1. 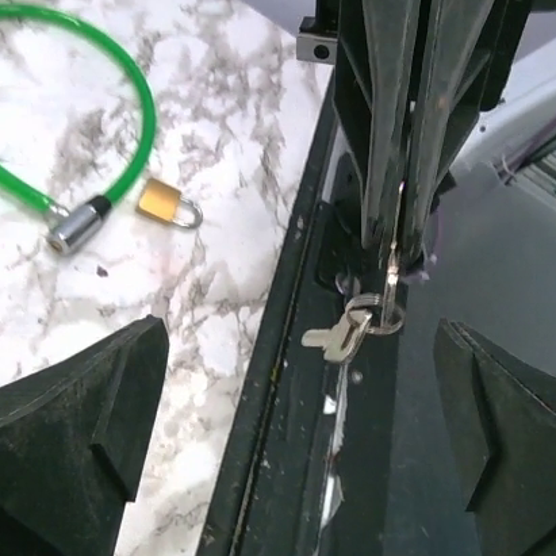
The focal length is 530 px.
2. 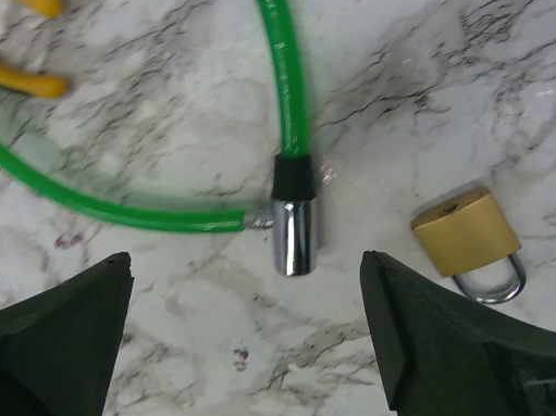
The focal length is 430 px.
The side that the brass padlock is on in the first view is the left.
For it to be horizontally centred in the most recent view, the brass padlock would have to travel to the left.
